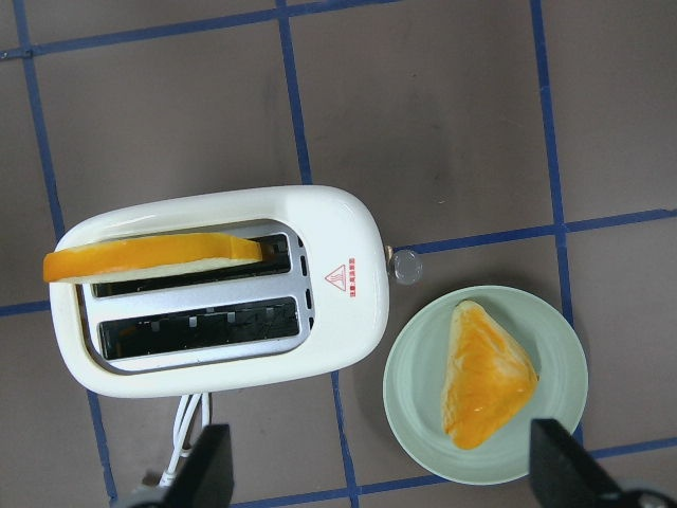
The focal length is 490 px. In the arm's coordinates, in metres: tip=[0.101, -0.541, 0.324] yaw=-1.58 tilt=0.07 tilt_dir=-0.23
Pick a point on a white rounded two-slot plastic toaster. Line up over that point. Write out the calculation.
White rounded two-slot plastic toaster: pixel (350, 328)
Spot straight below the gripper: (356, 333)
Offset right in the picture ≈ -0.004 m
Offset up in the picture ≈ 0.003 m
Picture right, in the arm's axes = (cos(yaw), sin(yaw)) = (cos(-1.58), sin(-1.58)) = (-0.009, -1.000)
Picture up, in the arm's axes = (-sin(yaw), cos(yaw)) = (1.000, -0.009)
Move = offset right · picture right + offset up · picture up = -0.004 · (-0.009, -1.000) + 0.003 · (1.000, -0.009) = (0.003, 0.004) m
Goal = tip + move = (0.101, -0.541) + (0.003, 0.004) = (0.104, -0.537) m
Distance to move = √(0.003² + 0.004²) = 0.005 m
Lined up to begin with (within 0.02 m)? 0.005 < 0.02, so yes
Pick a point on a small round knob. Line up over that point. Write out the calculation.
Small round knob: pixel (405, 267)
Spot straight below the gripper: (356, 333)
Offset right in the picture ≈ 0.036 m
Offset up in the picture ≈ 0.040 m
Picture right, in the arm's axes = (cos(yaw), sin(yaw)) = (cos(-1.58), sin(-1.58)) = (-0.009, -1.000)
Picture up, in the arm's axes = (-sin(yaw), cos(yaw)) = (1.000, -0.009)
Move = offset right · picture right + offset up · picture up = 0.036 · (-0.009, -1.000) + 0.040 · (1.000, -0.009) = (0.040, -0.036) m
Goal = tip + move = (0.101, -0.541) + (0.040, -0.036) = (0.141, -0.577) m
Distance to move = √(0.040² + (-0.036)²) = 0.054 m
Lined up to begin with (within 0.02 m)? 0.054 ≥ 0.02, so no
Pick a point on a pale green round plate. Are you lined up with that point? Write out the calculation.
Pale green round plate: pixel (412, 403)
Spot straight below the gripper: (356, 333)
Offset right in the picture ≈ 0.060 m
Offset up in the picture ≈ -0.106 m
Picture right, in the arm's axes = (cos(yaw), sin(yaw)) = (cos(-1.58), sin(-1.58)) = (-0.009, -1.000)
Picture up, in the arm's axes = (-sin(yaw), cos(yaw)) = (1.000, -0.009)
Move = offset right · picture right + offset up · picture up = 0.060 · (-0.009, -1.000) + (-0.106) · (1.000, -0.009) = (-0.107, -0.059) m
Goal = tip + move = (0.101, -0.541) + (-0.107, -0.059) = (-0.006, -0.600) m
Distance to move = √((-0.107)² + (-0.059)²) = 0.122 m
Lined up (within 0.02 m)? 0.122 ≥ 0.02, so no
